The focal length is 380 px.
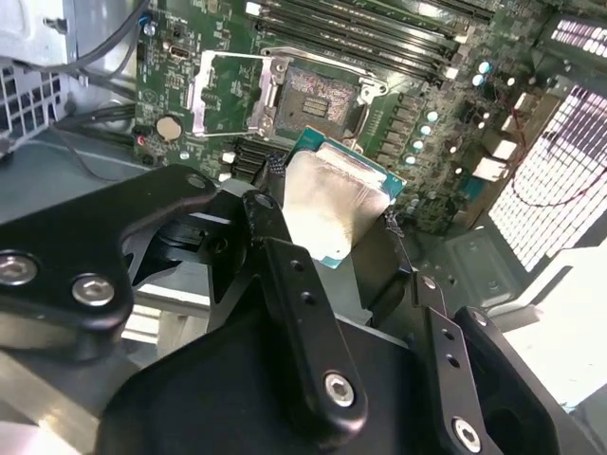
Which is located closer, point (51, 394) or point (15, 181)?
point (51, 394)

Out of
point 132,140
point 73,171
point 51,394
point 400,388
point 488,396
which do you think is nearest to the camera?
point 51,394

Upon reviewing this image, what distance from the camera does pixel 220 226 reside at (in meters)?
0.104

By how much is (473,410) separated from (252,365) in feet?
0.144

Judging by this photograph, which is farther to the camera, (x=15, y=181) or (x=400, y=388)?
(x=15, y=181)

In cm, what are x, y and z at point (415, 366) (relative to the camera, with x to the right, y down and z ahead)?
(2.6, 3.2, 8.4)

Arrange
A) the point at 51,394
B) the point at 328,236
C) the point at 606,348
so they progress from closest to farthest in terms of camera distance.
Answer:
the point at 51,394, the point at 328,236, the point at 606,348

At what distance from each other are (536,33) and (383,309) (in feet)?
0.873

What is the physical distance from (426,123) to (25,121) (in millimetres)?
309

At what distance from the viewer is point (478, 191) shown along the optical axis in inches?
13.15

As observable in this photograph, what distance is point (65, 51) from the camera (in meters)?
0.210

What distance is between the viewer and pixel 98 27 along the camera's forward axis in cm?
28.8

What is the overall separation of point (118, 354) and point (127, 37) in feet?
0.987

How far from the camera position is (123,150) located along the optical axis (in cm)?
34.2

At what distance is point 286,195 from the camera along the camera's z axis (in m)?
0.143

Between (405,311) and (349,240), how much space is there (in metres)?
0.051

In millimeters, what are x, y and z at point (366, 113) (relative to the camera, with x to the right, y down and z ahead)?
(52, -90, 302)

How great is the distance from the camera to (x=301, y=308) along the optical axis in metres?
0.074

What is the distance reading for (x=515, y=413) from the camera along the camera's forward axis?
90mm

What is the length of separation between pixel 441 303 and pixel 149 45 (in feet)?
0.921

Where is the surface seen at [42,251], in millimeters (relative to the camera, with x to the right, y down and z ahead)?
(-43, 4, 62)

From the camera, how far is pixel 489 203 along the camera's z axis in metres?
0.317
